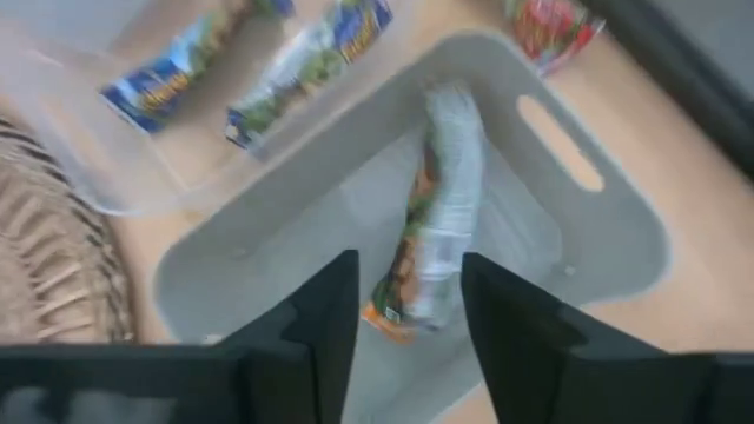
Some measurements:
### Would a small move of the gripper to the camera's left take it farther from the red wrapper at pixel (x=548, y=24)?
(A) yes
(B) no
A

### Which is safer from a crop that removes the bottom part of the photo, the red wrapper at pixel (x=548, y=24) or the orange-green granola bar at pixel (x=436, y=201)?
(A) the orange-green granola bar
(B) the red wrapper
B

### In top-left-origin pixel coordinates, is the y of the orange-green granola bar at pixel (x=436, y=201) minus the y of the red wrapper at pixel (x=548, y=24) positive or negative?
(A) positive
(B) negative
A

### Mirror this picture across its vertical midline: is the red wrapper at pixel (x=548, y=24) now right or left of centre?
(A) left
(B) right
A

